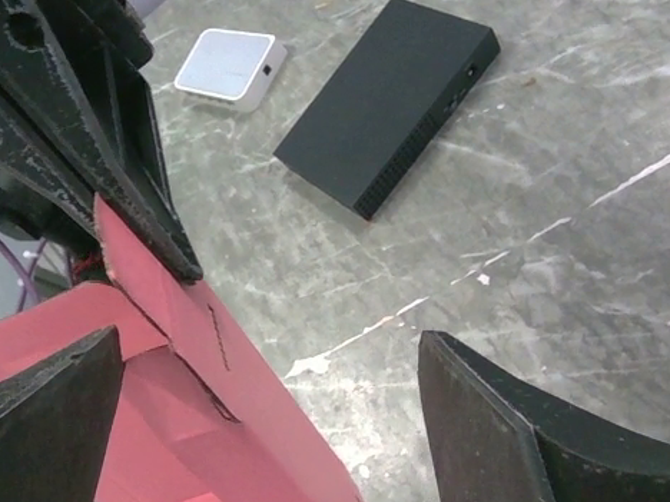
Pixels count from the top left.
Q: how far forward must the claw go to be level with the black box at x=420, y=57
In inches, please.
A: 12.9 inches.
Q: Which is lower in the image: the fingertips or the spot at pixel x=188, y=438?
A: The spot at pixel x=188, y=438.
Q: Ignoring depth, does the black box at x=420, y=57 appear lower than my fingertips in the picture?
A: No.
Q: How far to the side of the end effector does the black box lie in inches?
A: Right: 3.8 inches.
